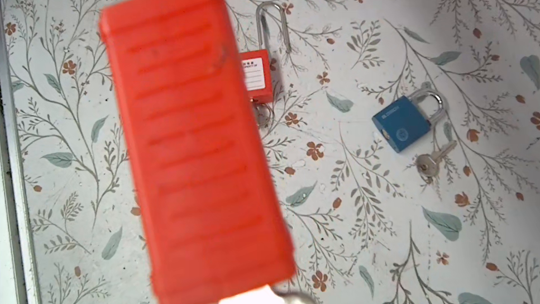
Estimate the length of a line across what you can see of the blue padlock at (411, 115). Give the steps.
Physical size: about 3.6 cm
Endpoints: (399, 98), (424, 133)
Apparent size = sqrt((424 - 399)^2 + (133 - 98)^2) = 43 px
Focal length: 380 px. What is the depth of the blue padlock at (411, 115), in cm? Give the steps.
Distance = focal length * physical size / apparent size = 380 * 3.6 / 43 = 31.8 cm
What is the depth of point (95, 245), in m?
0.346
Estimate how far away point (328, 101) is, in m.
0.360
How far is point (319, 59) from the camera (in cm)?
37.4
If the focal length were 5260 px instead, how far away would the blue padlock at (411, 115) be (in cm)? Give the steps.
Distance = focal length * physical size / apparent size = 5260 * 3.6 / 43 = 440.4 cm
